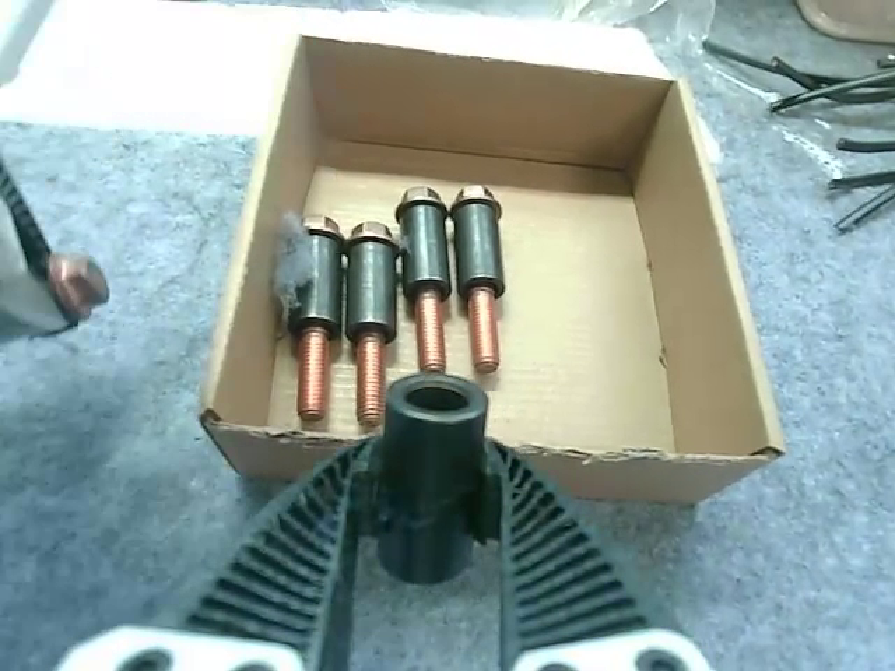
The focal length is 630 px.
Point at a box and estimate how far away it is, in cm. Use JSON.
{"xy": [699, 238], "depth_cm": 21.5}
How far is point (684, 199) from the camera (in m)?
0.227
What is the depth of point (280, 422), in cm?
20.2
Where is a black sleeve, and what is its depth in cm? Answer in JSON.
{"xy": [435, 435], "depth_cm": 10.3}
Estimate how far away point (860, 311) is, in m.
0.262
